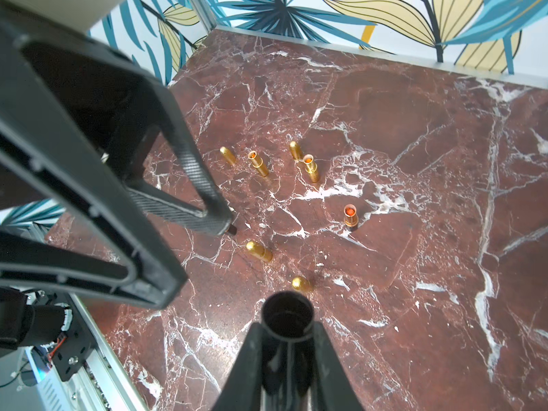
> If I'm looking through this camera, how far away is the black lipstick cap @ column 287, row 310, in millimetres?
~92 mm
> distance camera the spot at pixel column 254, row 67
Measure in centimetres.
~57.7 cm
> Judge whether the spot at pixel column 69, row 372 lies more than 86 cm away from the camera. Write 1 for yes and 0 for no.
0
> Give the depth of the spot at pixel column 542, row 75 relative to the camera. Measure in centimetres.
~35.6 cm
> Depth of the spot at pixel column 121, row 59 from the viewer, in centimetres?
~11.8 cm
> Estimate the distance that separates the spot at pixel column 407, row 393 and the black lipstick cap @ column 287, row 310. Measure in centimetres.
~28.8 cm
